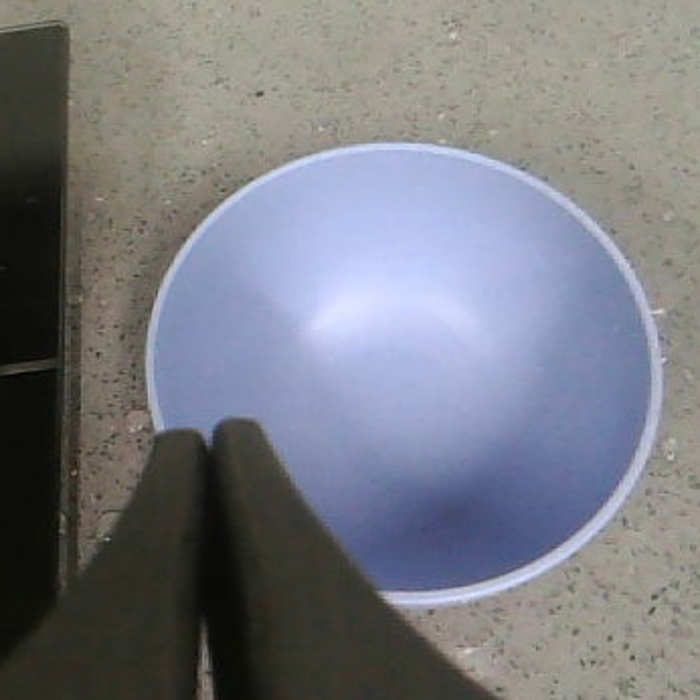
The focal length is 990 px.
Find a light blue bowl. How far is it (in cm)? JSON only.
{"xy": [435, 336], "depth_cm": 36.6}
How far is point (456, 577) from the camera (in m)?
0.269
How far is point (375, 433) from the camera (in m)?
0.349
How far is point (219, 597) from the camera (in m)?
0.094
